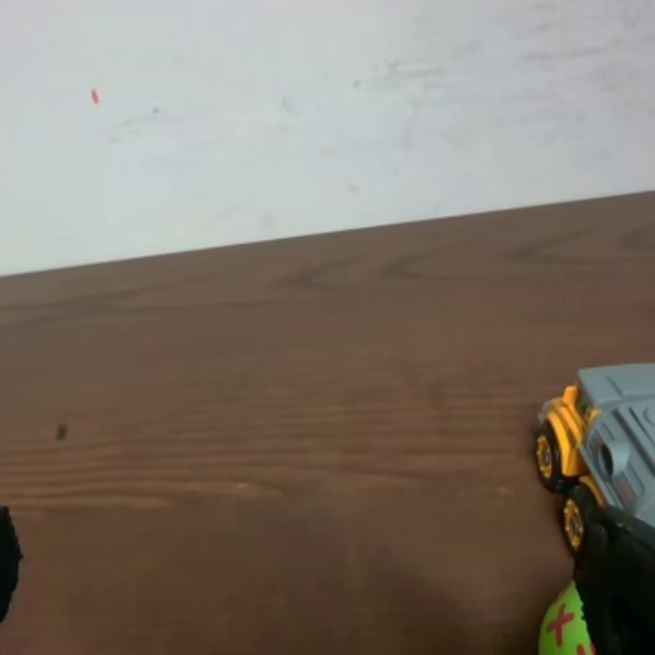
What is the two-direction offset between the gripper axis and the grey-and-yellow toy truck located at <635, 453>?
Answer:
right by 13.5 cm and down by 7.1 cm
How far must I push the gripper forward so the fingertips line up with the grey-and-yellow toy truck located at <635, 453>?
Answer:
11.2 cm
